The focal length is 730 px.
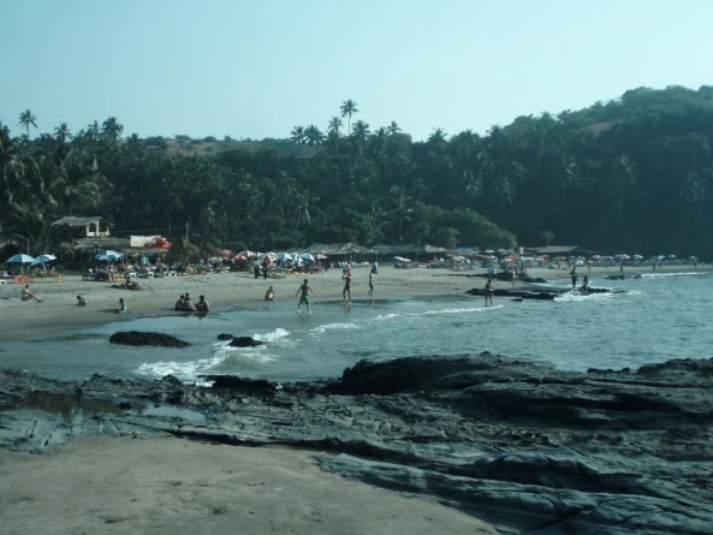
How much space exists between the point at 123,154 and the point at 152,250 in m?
33.8

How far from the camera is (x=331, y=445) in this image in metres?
8.22

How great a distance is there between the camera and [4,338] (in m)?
18.5

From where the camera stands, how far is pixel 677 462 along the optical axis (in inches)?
299

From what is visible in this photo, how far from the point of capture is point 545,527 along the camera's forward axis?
5.81 metres

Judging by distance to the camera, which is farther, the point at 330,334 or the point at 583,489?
the point at 330,334

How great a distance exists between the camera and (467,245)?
78628mm

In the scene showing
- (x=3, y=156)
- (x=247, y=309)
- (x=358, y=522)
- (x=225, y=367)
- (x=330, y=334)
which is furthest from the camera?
(x=3, y=156)

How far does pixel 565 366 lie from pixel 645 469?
31.1 feet

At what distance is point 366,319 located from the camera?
2644cm

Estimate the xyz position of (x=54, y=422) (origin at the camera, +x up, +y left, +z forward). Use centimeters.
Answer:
(-188, 366, 880)

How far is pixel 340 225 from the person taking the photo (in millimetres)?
72923

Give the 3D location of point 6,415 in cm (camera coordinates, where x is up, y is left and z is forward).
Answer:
(-182, 431, 892)

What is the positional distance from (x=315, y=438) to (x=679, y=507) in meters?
3.91

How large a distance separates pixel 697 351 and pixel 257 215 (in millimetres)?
58219

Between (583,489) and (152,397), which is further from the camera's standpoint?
(152,397)

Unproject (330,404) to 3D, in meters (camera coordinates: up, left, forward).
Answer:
(-1.95, 0.38, 10.49)

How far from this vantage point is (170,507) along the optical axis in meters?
5.99

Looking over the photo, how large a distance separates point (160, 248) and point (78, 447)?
42.2m

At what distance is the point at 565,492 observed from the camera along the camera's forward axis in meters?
6.20

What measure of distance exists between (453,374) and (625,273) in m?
63.6

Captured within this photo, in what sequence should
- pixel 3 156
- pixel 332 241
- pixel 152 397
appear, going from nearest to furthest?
pixel 152 397 < pixel 3 156 < pixel 332 241

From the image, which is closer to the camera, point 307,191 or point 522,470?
point 522,470
